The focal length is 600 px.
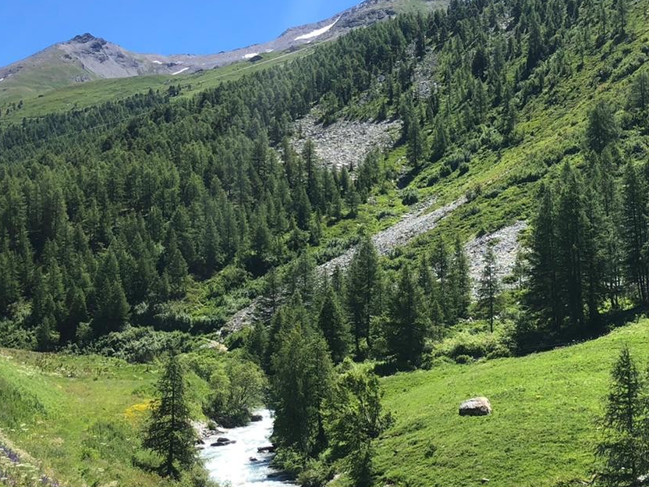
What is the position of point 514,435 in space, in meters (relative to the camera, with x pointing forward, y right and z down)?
(43.85, 14.78, 14.99)

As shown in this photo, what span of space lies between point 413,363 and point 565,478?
40810mm

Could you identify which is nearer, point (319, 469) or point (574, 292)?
point (319, 469)

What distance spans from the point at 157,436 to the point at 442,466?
21802 millimetres

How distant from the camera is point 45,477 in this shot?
2758cm

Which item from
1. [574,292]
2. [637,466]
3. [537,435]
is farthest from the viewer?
[574,292]

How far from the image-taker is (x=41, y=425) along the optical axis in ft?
149

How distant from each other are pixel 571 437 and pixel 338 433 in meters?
21.3

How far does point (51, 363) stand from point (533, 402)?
60.2 m

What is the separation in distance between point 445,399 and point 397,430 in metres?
6.91

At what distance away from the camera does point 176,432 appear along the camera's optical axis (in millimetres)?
47100

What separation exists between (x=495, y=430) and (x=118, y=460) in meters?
28.0

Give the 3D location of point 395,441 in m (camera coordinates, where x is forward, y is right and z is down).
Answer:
(51.06, 6.35, 17.43)

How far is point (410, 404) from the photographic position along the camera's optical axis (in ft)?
197

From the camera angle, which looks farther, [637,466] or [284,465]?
[284,465]

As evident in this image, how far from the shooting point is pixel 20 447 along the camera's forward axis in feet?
114

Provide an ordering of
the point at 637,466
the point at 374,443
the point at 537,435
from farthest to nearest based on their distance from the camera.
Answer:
the point at 374,443, the point at 537,435, the point at 637,466

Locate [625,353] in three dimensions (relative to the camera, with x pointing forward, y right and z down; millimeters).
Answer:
(28572, 15552, 5729)

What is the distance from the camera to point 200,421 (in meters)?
75.0

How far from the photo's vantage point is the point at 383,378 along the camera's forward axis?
74.4 meters

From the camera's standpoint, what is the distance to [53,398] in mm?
55681

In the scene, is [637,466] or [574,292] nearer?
[637,466]

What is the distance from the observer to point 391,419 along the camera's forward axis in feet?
183
